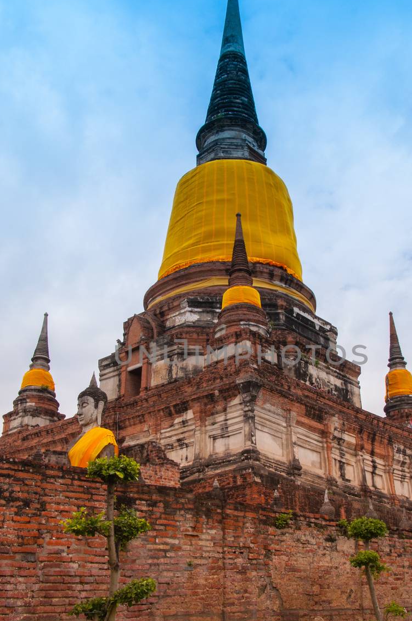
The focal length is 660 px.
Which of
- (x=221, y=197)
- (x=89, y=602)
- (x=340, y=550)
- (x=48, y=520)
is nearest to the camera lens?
(x=89, y=602)

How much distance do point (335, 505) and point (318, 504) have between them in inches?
18.0

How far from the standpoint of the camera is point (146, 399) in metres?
20.6

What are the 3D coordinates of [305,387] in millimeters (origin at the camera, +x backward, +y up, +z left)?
(-19738, -2313, -2991)

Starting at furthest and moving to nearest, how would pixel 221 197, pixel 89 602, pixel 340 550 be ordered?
pixel 221 197 → pixel 340 550 → pixel 89 602

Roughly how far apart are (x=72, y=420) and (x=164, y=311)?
5.78 m

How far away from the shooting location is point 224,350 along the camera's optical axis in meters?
19.6

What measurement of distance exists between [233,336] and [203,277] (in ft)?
21.9

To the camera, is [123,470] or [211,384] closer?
[123,470]

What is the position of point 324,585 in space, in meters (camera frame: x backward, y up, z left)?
(-11.67, -4.98, -2.15)

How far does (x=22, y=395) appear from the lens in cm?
2683

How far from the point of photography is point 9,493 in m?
7.79

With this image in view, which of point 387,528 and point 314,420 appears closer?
point 387,528

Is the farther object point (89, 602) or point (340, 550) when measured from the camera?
point (340, 550)

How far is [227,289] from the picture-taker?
22.2 meters

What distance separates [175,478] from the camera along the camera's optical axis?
1341cm

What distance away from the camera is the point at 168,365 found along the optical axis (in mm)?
22377

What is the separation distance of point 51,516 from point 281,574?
4602 mm

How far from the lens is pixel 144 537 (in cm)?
903

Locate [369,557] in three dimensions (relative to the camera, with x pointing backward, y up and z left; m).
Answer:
(-10.87, -4.17, -2.77)

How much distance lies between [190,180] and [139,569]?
2381 cm

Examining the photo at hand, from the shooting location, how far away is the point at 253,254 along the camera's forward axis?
26881 millimetres

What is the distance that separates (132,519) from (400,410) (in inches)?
889
